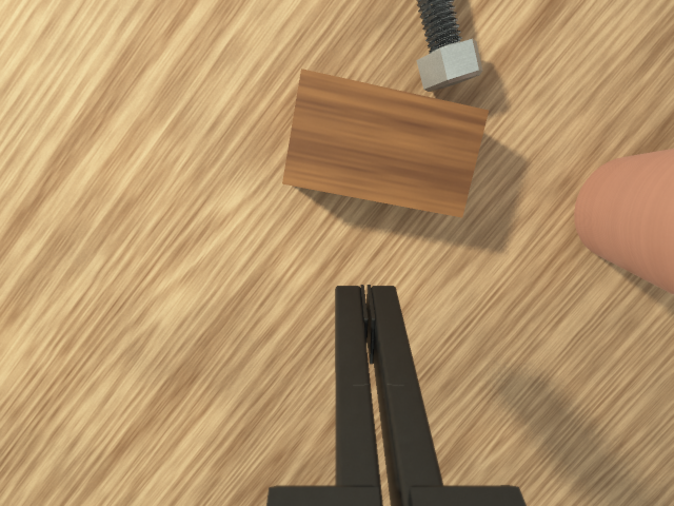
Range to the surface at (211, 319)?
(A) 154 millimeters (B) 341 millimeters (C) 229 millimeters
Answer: (C)
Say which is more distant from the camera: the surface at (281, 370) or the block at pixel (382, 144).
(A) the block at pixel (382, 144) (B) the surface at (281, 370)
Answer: (B)
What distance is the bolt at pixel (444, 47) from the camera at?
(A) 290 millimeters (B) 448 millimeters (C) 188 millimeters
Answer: (C)
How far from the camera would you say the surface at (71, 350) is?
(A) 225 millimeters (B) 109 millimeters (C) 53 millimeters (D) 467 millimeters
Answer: (A)
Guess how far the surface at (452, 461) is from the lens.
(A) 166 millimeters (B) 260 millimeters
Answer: (B)
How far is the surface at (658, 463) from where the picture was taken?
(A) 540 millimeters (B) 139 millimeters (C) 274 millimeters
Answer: (C)
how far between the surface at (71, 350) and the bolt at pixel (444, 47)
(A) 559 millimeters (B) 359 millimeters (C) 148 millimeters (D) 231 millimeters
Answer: (D)
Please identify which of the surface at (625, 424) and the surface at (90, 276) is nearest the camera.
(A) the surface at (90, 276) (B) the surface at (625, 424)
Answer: (A)
